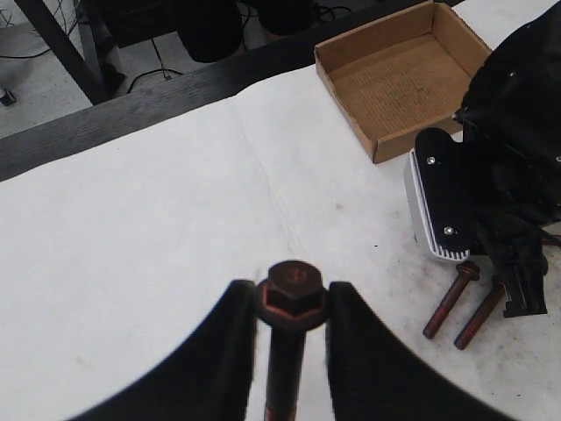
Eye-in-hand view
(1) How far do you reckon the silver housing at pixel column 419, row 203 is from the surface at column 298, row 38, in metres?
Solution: It's about 0.368 metres.
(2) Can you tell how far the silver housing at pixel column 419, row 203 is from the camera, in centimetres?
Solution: Maybe 26.0 centimetres.
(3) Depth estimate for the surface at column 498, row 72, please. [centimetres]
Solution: The camera is 22.7 centimetres from the surface at column 498, row 72.
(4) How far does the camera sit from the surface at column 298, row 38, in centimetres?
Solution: Maybe 56.0 centimetres.
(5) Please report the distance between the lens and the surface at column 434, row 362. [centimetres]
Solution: Its depth is about 34.5 centimetres.
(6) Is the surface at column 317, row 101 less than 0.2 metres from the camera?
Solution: nope
